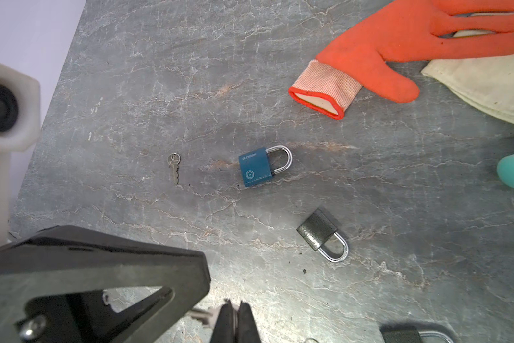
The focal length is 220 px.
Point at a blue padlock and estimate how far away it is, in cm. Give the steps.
Position in the image: (257, 171)
Edges: (261, 148), (270, 179)
Size in pixels = sqrt((270 - 261)^2 + (179 - 148)^2) = 32 px
Actual size: about 3.7 cm
Depth = focal length * actual size / size in pixels = 220 * 3.7 / 32 = 25.4 cm
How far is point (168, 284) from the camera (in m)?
0.094
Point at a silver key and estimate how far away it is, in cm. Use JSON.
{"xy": [174, 158], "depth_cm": 32.7}
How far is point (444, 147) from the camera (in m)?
0.209
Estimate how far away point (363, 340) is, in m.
0.209
